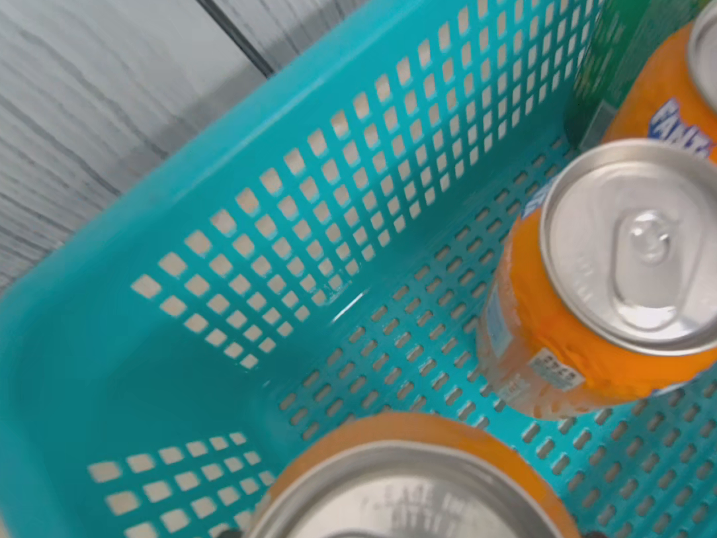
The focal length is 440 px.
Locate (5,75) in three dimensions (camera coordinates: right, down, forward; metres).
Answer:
(-0.140, -0.072, 0.196)

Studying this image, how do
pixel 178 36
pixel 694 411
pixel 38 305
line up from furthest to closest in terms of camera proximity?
1. pixel 178 36
2. pixel 694 411
3. pixel 38 305

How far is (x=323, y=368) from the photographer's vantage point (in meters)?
0.215

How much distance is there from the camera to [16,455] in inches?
4.60

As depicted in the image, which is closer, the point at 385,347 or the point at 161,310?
the point at 161,310

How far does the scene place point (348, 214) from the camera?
0.187 m

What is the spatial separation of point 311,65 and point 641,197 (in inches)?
4.03

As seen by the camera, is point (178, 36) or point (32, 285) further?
point (178, 36)

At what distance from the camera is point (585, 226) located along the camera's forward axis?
0.347ft

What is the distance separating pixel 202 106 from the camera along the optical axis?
26.2 cm

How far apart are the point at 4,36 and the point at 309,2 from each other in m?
0.142

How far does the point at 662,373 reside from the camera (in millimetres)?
101

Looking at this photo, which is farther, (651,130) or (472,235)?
(472,235)

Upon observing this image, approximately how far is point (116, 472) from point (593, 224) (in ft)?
0.492

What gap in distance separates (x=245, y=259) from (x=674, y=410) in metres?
0.194

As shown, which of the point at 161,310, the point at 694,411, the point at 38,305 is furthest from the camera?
the point at 694,411

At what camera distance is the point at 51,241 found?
257mm

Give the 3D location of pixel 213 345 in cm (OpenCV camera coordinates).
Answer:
(-5.7, 3.0, 18.3)

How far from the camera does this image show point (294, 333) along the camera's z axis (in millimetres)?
209

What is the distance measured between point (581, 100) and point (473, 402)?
0.150 metres

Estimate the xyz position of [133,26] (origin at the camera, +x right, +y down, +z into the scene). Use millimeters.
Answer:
(-98, -100, 212)

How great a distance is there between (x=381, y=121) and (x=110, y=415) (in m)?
0.131

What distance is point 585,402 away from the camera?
0.430 ft
